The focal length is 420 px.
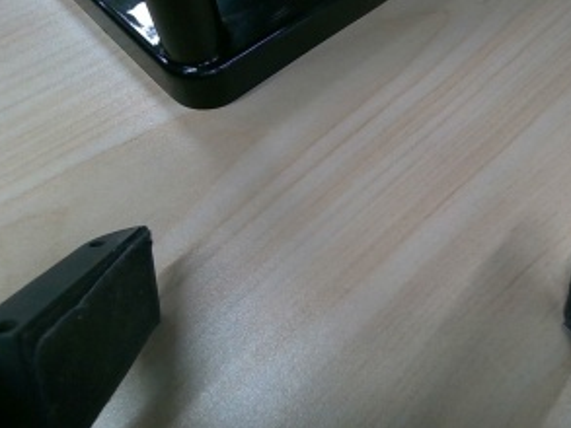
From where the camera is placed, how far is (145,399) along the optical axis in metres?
0.092

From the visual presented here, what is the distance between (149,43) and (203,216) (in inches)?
2.08

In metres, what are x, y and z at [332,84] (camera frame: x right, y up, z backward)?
(0.014, 0.039, -0.127)

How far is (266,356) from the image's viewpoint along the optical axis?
94 millimetres

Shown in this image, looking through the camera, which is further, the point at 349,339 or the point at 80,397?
the point at 349,339

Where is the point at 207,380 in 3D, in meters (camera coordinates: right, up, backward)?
(-0.017, -0.036, -0.093)

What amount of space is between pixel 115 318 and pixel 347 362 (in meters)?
0.048

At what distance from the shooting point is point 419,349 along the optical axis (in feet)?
0.301

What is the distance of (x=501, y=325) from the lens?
3.65 inches

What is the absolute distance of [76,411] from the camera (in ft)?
0.212

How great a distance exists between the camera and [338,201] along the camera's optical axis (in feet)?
0.359

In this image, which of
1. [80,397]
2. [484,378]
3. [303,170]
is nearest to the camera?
[80,397]

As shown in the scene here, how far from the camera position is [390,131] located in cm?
11.8

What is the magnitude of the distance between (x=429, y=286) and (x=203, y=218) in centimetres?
5.8

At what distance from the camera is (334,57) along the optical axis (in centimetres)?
13.2

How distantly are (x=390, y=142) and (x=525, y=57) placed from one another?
56 millimetres

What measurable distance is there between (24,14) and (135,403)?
0.134 metres

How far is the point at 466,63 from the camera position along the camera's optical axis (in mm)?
128

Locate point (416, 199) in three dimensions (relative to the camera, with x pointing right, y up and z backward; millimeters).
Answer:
(34, 4, -108)

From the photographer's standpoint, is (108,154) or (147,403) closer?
(147,403)

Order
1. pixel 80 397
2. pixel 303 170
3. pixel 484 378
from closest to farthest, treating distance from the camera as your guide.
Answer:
pixel 80 397 → pixel 484 378 → pixel 303 170
